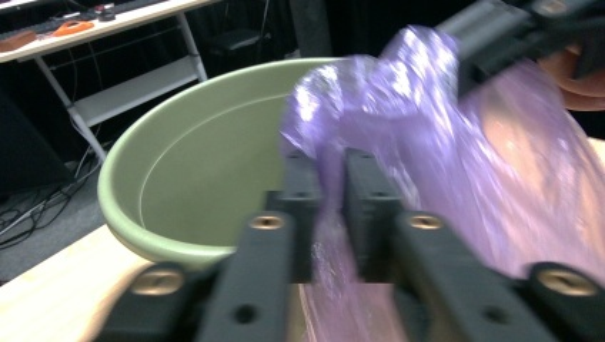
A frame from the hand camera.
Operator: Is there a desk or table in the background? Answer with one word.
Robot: Yes
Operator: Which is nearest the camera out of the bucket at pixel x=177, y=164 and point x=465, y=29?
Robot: Out of the bucket at pixel x=177, y=164 and point x=465, y=29, closest to the camera is point x=465, y=29.
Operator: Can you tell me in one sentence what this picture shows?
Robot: A robot's gripper is close to a shiny, see-through purple plastic bag beside a green bucket, with another dark gripper at the upper right and a desk in the background.
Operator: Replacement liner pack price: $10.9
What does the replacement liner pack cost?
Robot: It costs $10.9.
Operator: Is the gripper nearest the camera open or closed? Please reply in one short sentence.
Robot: It is mostly closed, with only a narrow gap between its fingers.
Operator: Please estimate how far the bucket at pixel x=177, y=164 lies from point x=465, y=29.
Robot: distance from the bucket at pixel x=177, y=164 to point x=465, y=29 is roughly 21.9 centimetres
